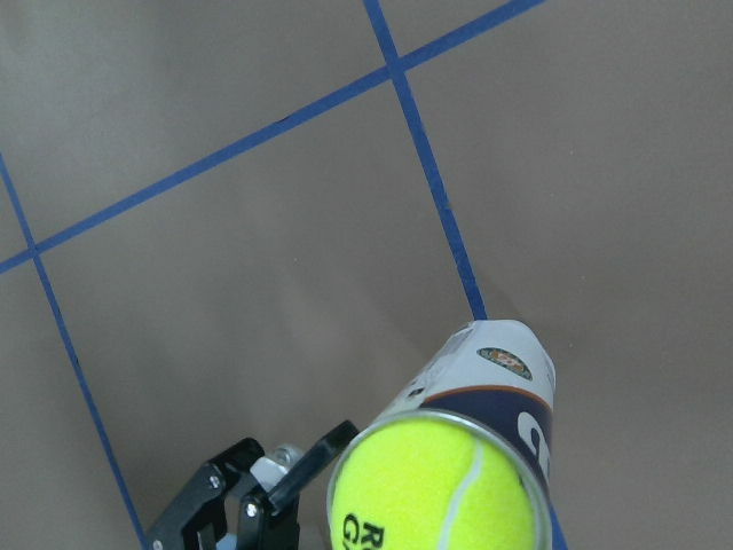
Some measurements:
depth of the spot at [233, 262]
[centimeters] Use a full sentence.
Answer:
The camera is separated from the spot at [233, 262] by 44.5 centimeters.
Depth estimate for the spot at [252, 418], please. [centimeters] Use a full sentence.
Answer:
In camera coordinates, the spot at [252, 418] has a depth of 46.3 centimeters.
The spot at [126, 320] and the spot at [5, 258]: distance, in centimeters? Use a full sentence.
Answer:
The distance of the spot at [126, 320] from the spot at [5, 258] is about 16.3 centimeters.
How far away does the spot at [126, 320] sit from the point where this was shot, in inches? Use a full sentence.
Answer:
Along the camera's viewing axis, the spot at [126, 320] is 19.5 inches out.
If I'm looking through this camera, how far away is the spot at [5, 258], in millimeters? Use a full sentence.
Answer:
Seen from the camera, the spot at [5, 258] lies at a depth of 540 millimeters.
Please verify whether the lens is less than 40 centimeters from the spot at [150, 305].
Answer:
no
